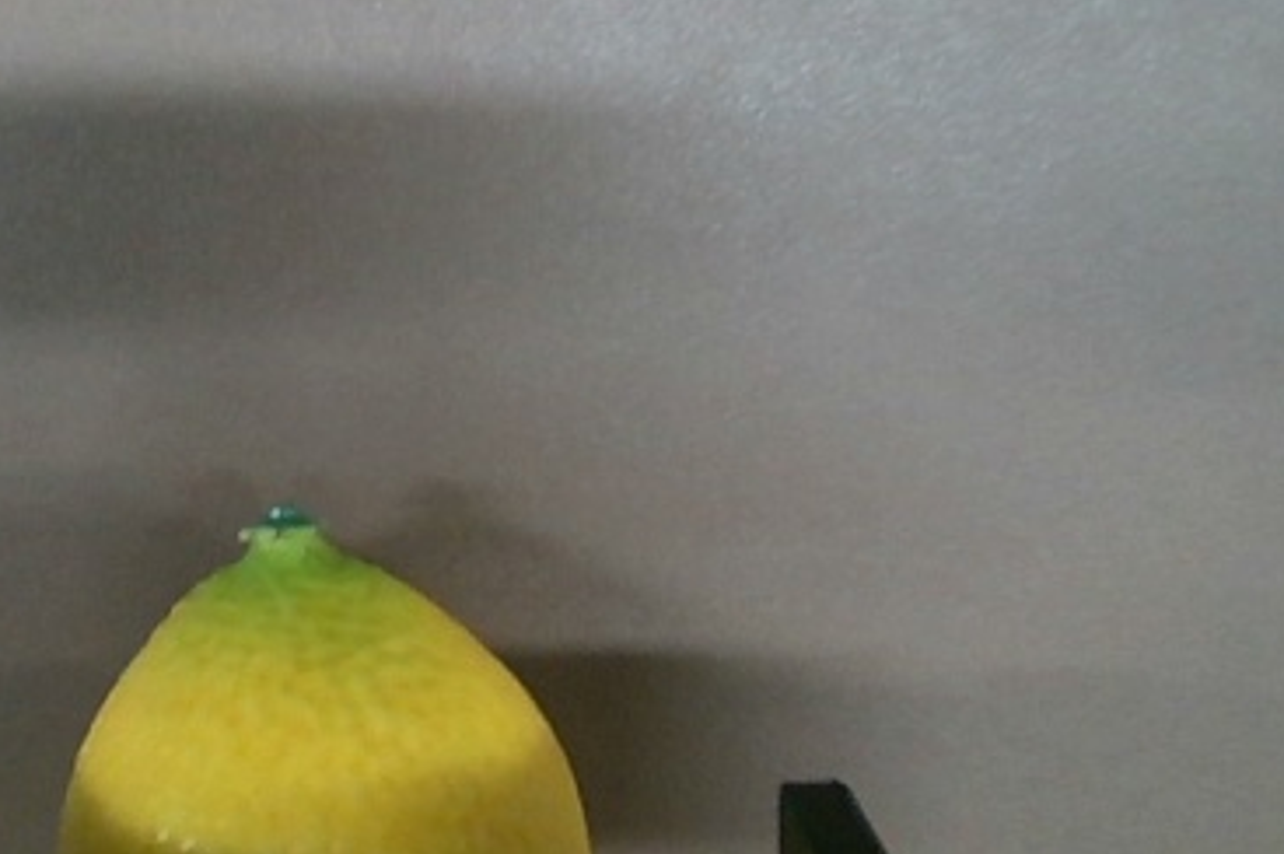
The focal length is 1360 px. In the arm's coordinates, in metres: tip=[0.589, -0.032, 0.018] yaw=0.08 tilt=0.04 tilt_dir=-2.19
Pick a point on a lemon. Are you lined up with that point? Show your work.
Lemon: pixel (330, 852)
Spot straight below the gripper: (385, 806)
Offset right in the picture ≈ -0.003 m
Offset up in the picture ≈ 0.012 m (measured in the arm's xy plane; from this camera angle, the point appears below the landing spot)
Picture right, in the arm's axes = (cos(yaw), sin(yaw)) = (cos(0.08), sin(0.08)) = (0.997, 0.080)
Picture up, in the arm's axes = (-sin(yaw), cos(yaw)) = (-0.080, 0.997)
Move = offset right × picture right + offset up × picture up = -0.003 × (0.997, 0.080) + 0.012 × (-0.080, 0.997) = (-0.004, 0.012) m
Target = tip + move = (0.589, -0.032) + (-0.004, 0.012) = (0.585, -0.020) m
Length of the move = √((-0.004)² + 0.012²) = 0.013 m
Lined up (within 0.02 m)? 0.013 < 0.02, so yes
